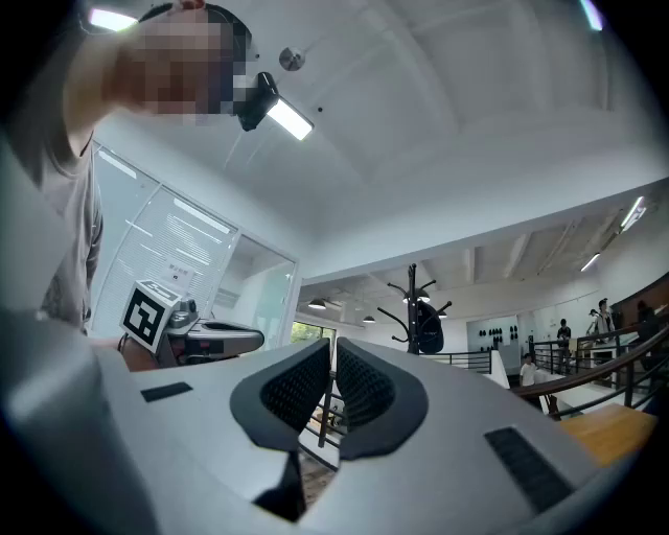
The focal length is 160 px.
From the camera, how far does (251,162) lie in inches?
67.09

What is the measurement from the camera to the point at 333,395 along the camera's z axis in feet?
4.450

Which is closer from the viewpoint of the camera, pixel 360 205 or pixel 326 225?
pixel 360 205

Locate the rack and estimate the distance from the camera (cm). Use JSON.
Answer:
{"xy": [413, 297], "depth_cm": 73.4}

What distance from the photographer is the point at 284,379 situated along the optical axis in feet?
0.202

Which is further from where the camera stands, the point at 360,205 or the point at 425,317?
the point at 360,205

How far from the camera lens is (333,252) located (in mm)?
2097

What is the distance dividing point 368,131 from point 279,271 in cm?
222.6

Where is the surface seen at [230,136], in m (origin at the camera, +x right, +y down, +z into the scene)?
(-1.192, -1.459, 1.307)

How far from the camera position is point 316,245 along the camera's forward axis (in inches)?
97.84

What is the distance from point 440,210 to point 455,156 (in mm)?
799

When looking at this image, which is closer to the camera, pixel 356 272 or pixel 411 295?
pixel 411 295

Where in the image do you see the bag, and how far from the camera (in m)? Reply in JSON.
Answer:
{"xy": [431, 330], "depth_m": 0.683}

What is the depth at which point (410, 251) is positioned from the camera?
1.343 metres

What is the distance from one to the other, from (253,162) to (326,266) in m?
1.700

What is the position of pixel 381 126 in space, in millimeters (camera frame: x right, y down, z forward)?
(567, -1701, 1552)

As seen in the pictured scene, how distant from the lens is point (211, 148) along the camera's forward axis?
4.470 ft

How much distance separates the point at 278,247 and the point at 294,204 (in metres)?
0.816

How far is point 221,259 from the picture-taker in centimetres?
149.6
